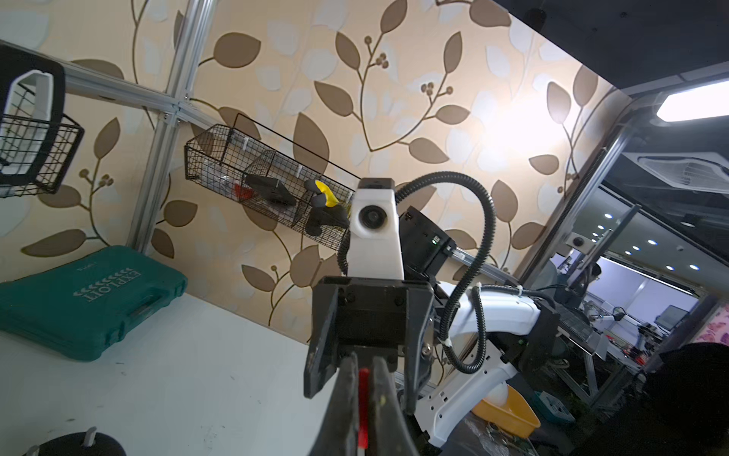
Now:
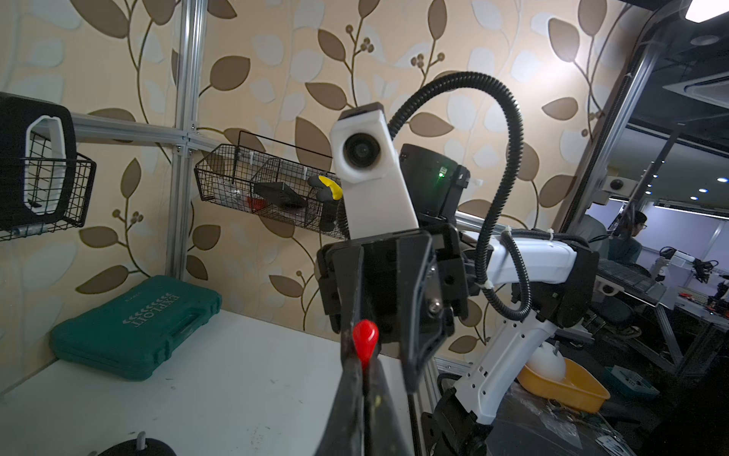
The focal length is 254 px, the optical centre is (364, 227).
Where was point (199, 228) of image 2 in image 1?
[174, 203]
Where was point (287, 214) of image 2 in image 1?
[274, 210]
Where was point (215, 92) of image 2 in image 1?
[216, 66]
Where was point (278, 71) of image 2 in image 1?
[289, 62]
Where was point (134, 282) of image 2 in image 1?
[90, 249]
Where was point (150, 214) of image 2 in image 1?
[121, 179]
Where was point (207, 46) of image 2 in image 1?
[217, 16]
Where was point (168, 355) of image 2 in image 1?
[122, 336]
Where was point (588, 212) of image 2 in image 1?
[550, 260]
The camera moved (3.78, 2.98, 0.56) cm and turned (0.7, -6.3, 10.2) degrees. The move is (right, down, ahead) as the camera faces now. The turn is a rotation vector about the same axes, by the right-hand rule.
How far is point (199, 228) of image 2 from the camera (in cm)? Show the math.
Same point in image 1: (174, 203)
Lens distortion: small
Without the rotation = (174, 203) rotated by (-0.7, 6.3, -10.2) degrees = (213, 237)
Shift in x = 213 - 199 = 14 px
Pixels from centre = 213 - 364 = -151 px
Depth = (focal length × move right - pixels from centre × move ahead) / shift = (254 × 3.78 - (-151) × 0.56) / 14 = (960.12 - (-84.56)) / 14 = 1044.68 / 14 = 74.6 cm
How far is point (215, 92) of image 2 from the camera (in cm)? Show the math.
Same point in image 1: (216, 66)
Lens distortion: small, but non-square pixels can throw off triangulation
Depth ≈ 65.3 cm
